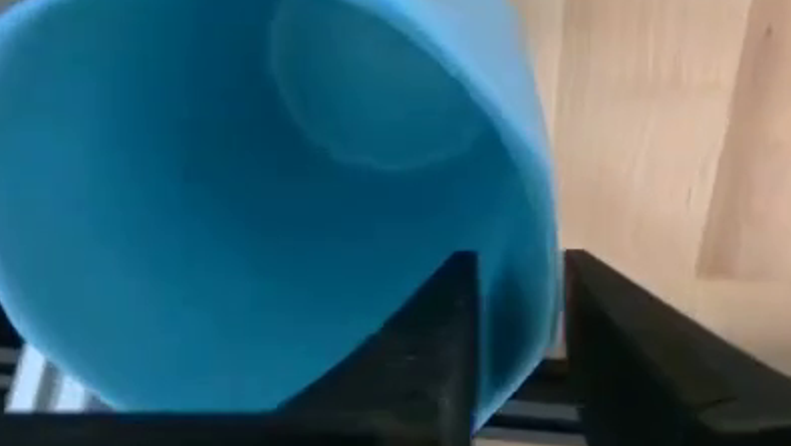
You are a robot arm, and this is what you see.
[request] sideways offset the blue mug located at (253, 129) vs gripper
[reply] left by 6.0 cm
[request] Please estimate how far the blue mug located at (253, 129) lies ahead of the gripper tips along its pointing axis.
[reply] 5.1 cm
